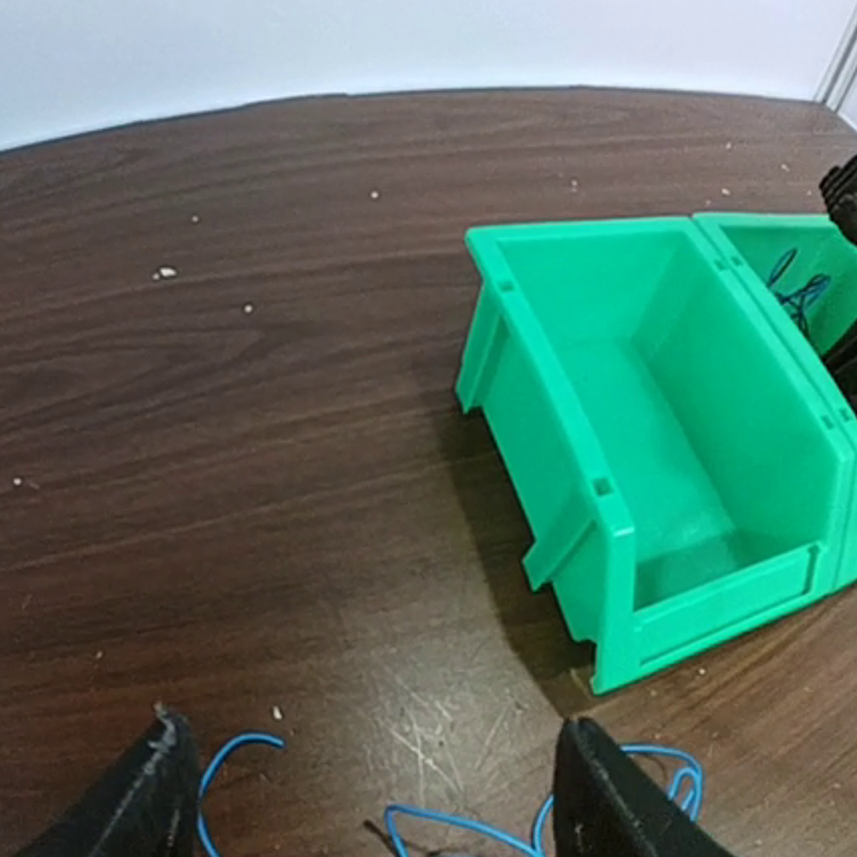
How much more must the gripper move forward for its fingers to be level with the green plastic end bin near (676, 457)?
about 8 inches

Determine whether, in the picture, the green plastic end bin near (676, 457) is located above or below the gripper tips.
above

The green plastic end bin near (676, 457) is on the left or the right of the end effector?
right

